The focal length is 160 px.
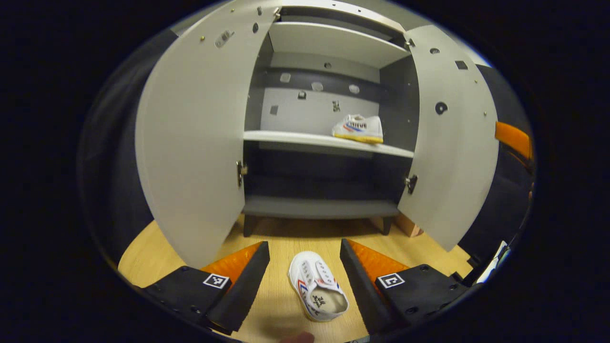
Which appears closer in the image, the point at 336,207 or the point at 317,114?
the point at 336,207

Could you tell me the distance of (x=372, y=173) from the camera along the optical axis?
611 mm

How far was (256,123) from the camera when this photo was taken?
0.469 meters

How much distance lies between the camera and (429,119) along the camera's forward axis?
27.6cm

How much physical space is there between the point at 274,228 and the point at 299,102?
1.712 feet

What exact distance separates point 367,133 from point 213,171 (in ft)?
1.098

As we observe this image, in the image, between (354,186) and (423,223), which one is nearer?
(423,223)

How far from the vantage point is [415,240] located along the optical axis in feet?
1.309

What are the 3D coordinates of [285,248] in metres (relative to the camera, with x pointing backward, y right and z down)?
(-0.370, -0.051, 0.232)

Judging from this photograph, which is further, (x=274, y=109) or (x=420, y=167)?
(x=274, y=109)

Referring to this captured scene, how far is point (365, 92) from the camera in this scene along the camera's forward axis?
0.518 m

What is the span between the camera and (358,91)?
0.516m

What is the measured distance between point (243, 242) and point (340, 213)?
28.4 centimetres

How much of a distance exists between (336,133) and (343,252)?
363mm

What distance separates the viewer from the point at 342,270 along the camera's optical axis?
30.0 cm

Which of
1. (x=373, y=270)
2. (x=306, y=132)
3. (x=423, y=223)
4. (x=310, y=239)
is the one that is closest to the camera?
(x=373, y=270)

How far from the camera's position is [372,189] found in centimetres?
54.4

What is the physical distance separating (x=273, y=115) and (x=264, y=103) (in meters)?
0.070

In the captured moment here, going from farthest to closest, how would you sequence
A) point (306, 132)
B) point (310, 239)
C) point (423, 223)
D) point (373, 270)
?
point (306, 132) > point (310, 239) > point (423, 223) > point (373, 270)

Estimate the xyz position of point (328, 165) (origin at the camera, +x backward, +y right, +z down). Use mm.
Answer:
(-629, 101, -39)

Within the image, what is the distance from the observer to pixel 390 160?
1.588ft

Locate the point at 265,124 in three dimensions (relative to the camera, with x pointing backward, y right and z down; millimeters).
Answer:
(-558, -152, -219)

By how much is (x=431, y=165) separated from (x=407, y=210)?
166mm
